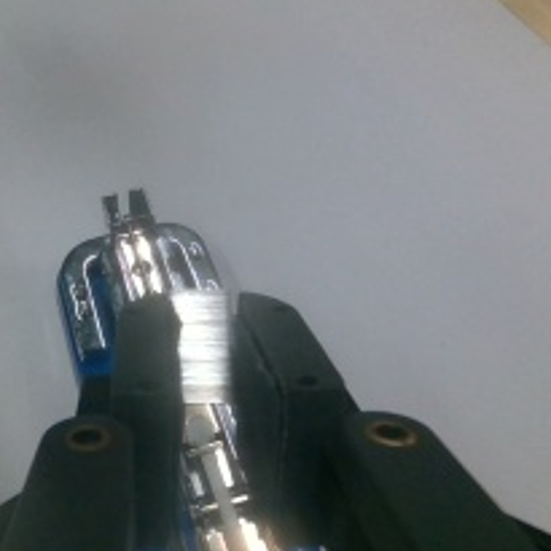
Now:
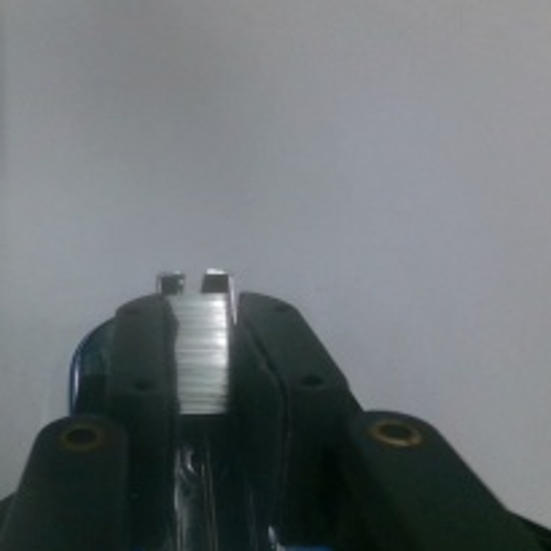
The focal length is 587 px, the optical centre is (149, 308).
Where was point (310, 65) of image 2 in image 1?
[177, 83]
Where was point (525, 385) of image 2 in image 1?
[348, 241]
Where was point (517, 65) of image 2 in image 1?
[312, 60]
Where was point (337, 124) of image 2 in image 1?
[202, 116]
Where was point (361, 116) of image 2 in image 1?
[217, 108]
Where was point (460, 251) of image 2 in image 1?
[295, 175]
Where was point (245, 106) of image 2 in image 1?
[138, 115]
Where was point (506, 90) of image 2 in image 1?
[308, 76]
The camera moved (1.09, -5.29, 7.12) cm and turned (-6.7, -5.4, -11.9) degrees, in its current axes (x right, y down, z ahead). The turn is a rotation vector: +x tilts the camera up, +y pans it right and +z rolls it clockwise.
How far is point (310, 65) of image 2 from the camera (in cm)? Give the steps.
Match in image 1: (177, 83)
Lens distortion: small
Corrected for the turn = (177, 83) rotated by (6.7, 5.4, 11.9) degrees = (292, 15)
Parallax in y = 15 - 65 = -50 px
Pixels from centre = 15 - 308 = -293 px
Depth = (focal length × move down - pixels from centre × move ahead) / parallax = (587 × (-5.29) - (-293) × 7.12) / (-50) = (-3105.23 - (-2086.16)) / (-50) = -1019.07 / (-50) = 20.4 cm
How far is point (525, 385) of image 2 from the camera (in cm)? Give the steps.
Match in image 1: (348, 241)
Lens distortion: small
Corrected for the turn = (348, 241) rotated by (6.7, 5.4, 11.9) degrees = (433, 218)
Parallax in y = 218 - 385 = -167 px
Pixels from centre = 218 - 308 = -90 px
Depth = (focal length × move down - pixels from centre × move ahead) / parallax = (587 × (-5.29) - (-90) × 7.12) / (-167) = (-3105.23 - (-640.8)) / (-167) = -2464.43 / (-167) = 14.8 cm
